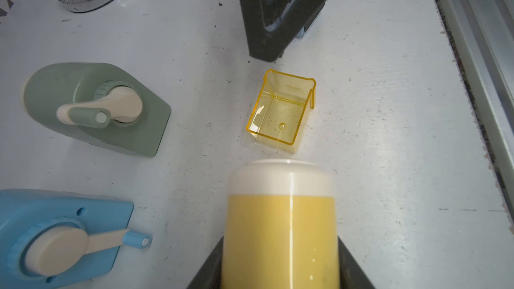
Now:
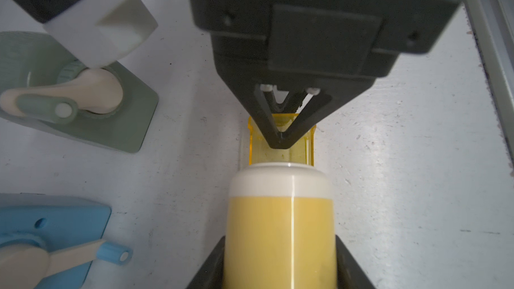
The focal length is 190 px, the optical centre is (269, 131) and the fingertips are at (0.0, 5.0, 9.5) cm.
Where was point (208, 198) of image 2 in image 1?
[214, 192]
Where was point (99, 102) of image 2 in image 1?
[124, 113]
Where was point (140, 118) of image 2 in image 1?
[156, 126]
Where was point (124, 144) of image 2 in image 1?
[144, 148]
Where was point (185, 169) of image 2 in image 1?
[194, 168]
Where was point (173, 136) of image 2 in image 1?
[184, 141]
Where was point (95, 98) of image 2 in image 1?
[122, 110]
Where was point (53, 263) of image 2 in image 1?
[91, 243]
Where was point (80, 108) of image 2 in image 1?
[111, 117]
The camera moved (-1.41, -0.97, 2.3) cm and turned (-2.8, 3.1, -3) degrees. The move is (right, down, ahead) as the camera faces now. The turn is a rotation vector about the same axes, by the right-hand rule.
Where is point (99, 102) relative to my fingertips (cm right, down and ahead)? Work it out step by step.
Match in image 1: (124, 113)
Lens distortion: small
With the camera's turn undone = (124, 113) rotated by (2.8, -3.1, 3) degrees = (107, 94)
Disparity in x = 107 - 99 = 8 px, too small to triangulate
Estimated depth: about 11.8 cm
Right of the camera: about -10.7 cm
Down from the camera: about -1.7 cm
Offset = (right, down, depth) - fingertips = (-10.7, -1.7, 11.8) - (0.0, 5.0, 9.5) = (-10.7, -6.7, 2.3) cm
Between the fingers? no
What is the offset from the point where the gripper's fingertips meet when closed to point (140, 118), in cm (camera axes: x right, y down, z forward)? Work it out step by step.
Match in image 1: (156, 126)
Lens distortion: small
With the camera's turn undone = (156, 126) rotated by (2.8, -3.1, 3) degrees = (142, 110)
Disparity in y = 110 - 118 = -8 px, too small to triangulate
Estimated depth: about 16.3 cm
Right of the camera = (x - centre x) * depth / focal length = (140 - 269) * 16.3 / 190 = -11.1 cm
Down from the camera = (y - centre y) * depth / focal length = (118 - 131) * 16.3 / 190 = -1.1 cm
Offset = (right, down, depth) - fingertips = (-11.1, -1.1, 16.3) - (0.0, 5.0, 9.5) = (-11.1, -6.1, 6.8) cm
Between the fingers? no
